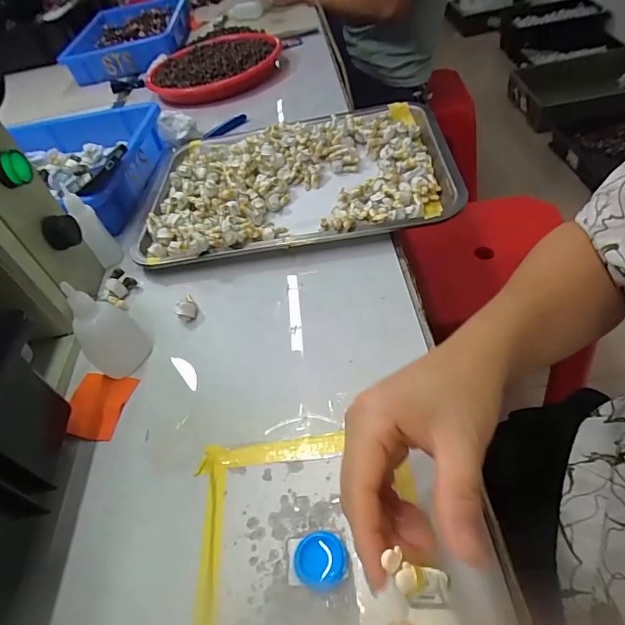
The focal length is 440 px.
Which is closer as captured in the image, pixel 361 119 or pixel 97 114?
pixel 361 119

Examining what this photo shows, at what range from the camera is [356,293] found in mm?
392

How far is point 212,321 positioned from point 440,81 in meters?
1.189

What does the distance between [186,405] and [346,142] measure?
37.0 cm

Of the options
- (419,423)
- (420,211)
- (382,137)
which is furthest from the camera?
(382,137)

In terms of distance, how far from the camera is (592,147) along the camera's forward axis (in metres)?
1.806

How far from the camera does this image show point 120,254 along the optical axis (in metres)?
0.508

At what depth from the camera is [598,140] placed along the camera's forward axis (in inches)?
71.50

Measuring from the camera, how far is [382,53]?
1129 millimetres

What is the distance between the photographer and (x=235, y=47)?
83.8 cm

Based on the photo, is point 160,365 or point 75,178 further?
point 75,178

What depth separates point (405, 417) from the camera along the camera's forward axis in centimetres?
20.2

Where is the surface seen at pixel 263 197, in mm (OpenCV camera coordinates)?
(-57, -133, 506)

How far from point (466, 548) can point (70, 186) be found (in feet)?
2.196

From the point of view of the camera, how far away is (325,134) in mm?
551

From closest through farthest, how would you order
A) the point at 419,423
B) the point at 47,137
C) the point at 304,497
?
the point at 419,423
the point at 304,497
the point at 47,137

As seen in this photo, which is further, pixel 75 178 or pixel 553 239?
pixel 75 178

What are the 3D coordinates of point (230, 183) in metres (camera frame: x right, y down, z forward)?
(-0.095, -0.151, 0.510)

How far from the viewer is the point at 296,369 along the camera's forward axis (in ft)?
1.139

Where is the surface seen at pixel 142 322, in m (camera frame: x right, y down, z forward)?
(-0.162, 0.009, 0.416)

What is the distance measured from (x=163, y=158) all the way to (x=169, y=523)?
1.749 feet

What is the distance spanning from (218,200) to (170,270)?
0.097 metres

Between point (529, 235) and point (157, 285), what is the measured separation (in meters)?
0.632
